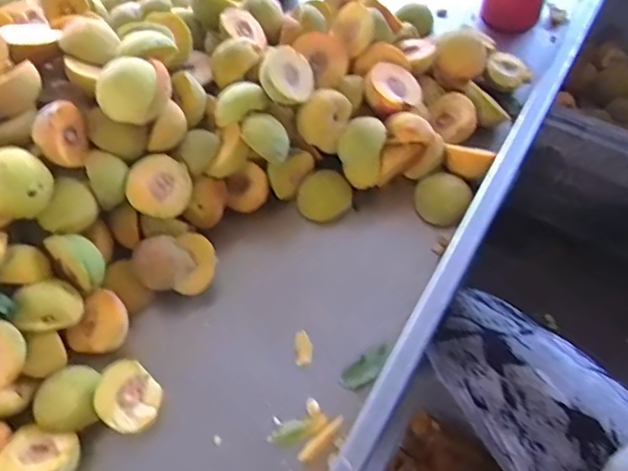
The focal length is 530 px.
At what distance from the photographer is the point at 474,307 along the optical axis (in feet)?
1.937

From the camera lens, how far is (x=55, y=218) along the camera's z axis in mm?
497

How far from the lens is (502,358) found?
557mm

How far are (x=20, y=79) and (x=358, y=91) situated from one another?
329 mm

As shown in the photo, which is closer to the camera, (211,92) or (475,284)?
(211,92)

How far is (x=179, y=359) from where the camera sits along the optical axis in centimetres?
52.4

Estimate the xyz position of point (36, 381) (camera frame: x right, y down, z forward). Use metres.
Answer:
(-0.254, 0.134, 0.489)

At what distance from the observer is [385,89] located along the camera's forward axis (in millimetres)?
588

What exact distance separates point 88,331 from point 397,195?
36.0cm

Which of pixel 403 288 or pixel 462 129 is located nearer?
pixel 403 288

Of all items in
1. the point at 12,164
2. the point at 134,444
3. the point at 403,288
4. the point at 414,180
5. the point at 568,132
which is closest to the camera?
the point at 12,164

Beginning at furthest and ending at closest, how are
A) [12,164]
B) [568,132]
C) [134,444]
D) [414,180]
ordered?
[568,132] → [414,180] → [134,444] → [12,164]

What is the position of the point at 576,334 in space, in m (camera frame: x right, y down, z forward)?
(0.468, 0.176, 0.951)

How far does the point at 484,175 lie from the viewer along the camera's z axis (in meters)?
0.581

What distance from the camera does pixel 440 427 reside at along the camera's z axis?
2.309 ft

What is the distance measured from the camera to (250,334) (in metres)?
0.526

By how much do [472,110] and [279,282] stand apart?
0.300 m

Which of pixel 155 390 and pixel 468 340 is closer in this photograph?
pixel 155 390

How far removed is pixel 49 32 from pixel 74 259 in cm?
24.9

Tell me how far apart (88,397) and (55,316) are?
7.8 cm

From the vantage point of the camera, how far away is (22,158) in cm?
45.2

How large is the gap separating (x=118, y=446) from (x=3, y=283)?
0.181m

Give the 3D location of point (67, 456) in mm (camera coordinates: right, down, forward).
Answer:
(-205, 185, 445)
